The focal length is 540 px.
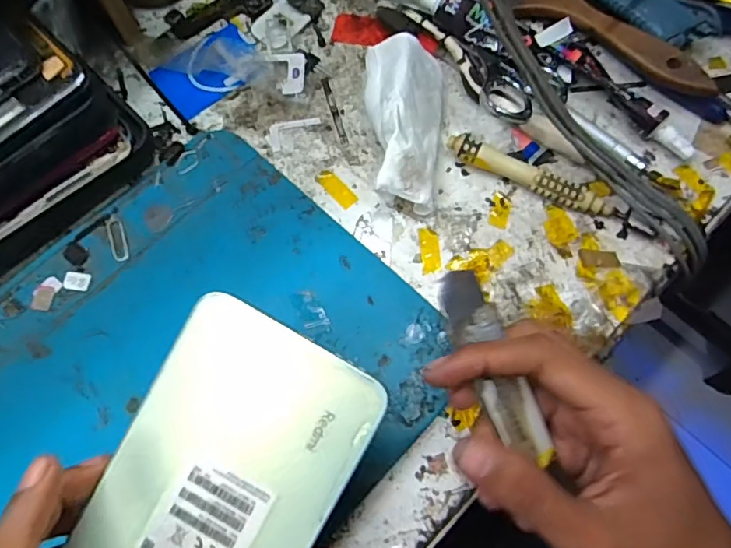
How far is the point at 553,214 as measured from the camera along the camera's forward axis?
28.4 cm

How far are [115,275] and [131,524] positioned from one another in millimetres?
132

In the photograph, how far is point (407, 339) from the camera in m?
0.26

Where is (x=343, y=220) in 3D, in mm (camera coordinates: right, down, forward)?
(-11, -29, 288)

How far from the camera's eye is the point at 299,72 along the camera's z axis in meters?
0.32

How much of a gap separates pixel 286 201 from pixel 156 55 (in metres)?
0.13

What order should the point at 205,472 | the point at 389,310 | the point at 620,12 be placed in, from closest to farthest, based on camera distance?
the point at 205,472, the point at 389,310, the point at 620,12

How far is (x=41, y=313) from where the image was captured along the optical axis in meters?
0.28

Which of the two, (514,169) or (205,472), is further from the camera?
(514,169)

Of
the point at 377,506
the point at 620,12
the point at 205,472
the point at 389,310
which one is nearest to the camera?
the point at 205,472

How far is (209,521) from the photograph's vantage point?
190mm

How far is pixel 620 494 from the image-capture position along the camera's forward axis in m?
0.18

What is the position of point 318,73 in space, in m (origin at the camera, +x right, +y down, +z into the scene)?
(-0.028, -0.119, 0.322)

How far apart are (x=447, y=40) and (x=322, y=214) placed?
5.19 inches

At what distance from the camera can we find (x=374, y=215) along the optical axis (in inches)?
11.37

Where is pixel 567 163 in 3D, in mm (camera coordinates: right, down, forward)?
(114, -62, 294)

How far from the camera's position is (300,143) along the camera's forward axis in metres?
0.31

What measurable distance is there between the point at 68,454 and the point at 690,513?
0.844 ft

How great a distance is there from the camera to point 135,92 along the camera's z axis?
32.4 cm

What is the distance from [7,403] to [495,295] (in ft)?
0.78

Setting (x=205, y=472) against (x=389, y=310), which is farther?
(x=389, y=310)

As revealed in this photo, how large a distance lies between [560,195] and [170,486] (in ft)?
0.73

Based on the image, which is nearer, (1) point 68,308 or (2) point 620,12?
(1) point 68,308
